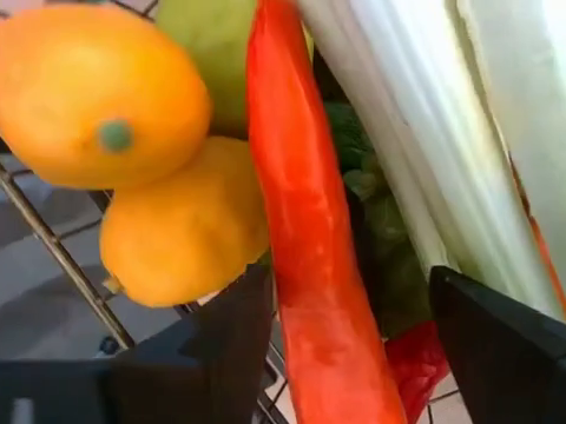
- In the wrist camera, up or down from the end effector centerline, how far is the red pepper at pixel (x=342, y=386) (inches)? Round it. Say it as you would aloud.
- Down by one inch.
